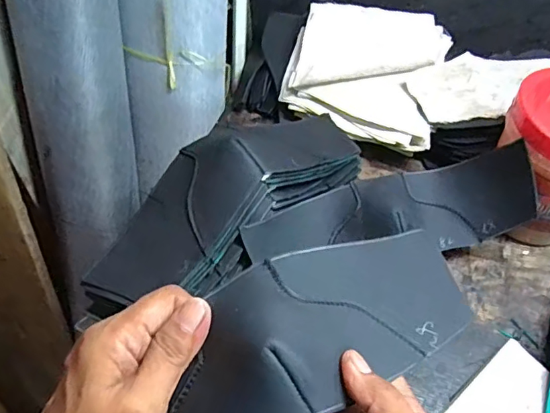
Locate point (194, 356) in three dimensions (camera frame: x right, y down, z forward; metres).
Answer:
(-0.039, 0.074, 0.254)

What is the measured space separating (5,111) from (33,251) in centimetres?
17.1

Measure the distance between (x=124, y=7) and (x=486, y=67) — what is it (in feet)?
1.355

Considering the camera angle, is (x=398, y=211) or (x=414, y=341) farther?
(x=398, y=211)

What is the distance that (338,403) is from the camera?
24.3cm

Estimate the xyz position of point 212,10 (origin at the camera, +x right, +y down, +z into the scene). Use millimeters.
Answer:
(-66, -207, 547)

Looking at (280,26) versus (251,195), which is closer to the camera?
(251,195)

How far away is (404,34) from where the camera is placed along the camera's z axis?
614 millimetres

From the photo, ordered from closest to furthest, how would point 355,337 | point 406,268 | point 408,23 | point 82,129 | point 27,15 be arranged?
point 355,337 < point 406,268 < point 27,15 < point 82,129 < point 408,23

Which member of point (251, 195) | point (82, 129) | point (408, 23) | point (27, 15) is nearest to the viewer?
point (251, 195)

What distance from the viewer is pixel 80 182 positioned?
595 millimetres

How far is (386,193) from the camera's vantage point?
0.487 metres

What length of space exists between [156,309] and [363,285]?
119 mm

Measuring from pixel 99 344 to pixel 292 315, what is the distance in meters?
0.091

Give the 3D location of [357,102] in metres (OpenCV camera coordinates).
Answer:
(0.094, -0.119, 0.577)

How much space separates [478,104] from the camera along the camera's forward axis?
557 mm

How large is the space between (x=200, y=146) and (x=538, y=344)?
354 mm

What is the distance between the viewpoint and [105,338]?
240mm

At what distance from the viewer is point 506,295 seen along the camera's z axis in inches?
18.91

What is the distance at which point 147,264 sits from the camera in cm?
43.8

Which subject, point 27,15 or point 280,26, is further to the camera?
point 280,26

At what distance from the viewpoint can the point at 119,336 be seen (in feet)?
0.794

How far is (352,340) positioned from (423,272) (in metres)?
0.087
